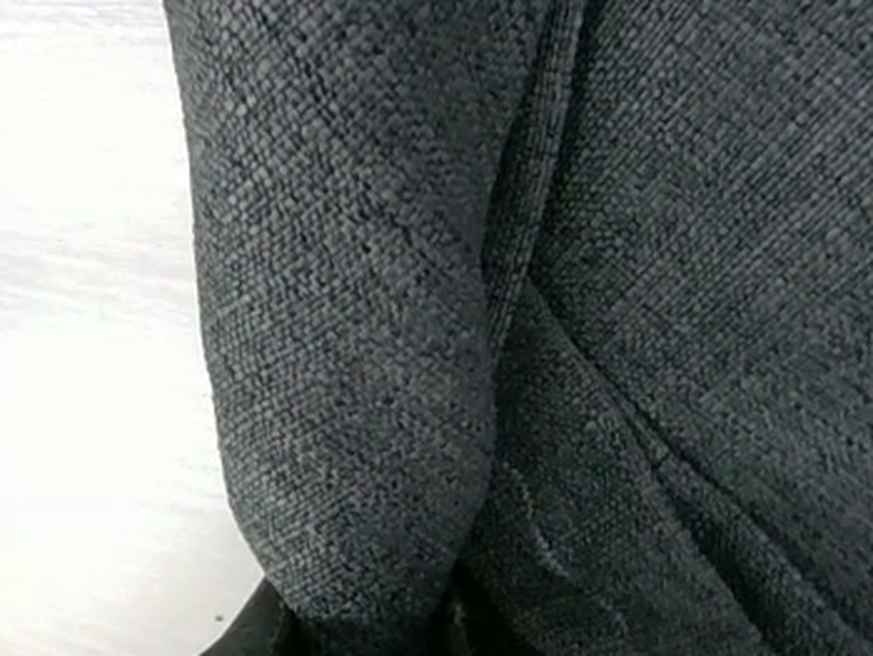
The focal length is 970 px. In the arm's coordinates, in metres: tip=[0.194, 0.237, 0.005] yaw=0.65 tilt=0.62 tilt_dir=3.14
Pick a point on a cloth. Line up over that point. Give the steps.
Cloth: at (694, 228)
Going straight down, the gripper lands at: (405, 547)
Gap right in the picture ≈ 0.038 m
Gap up in the picture ≈ 0.058 m
Picture right, in the arm's axes = (cos(yaw), sin(yaw)) = (cos(0.65), sin(0.65)) = (0.796, 0.605)
Picture up, in the arm's axes = (-sin(yaw), cos(yaw)) = (-0.605, 0.796)
Move = gap right × picture right + gap up × picture up = 0.038 × (0.796, 0.605) + 0.058 × (-0.605, 0.796) = (-0.005, 0.069) m
Target = tip + move = (0.194, 0.237) + (-0.005, 0.069) = (0.189, 0.306) m
Distance to move = √((-0.005)² + 0.069²) = 0.069 m
Lined up to begin with (within 0.02 m)? 0.069 ≥ 0.02, so no
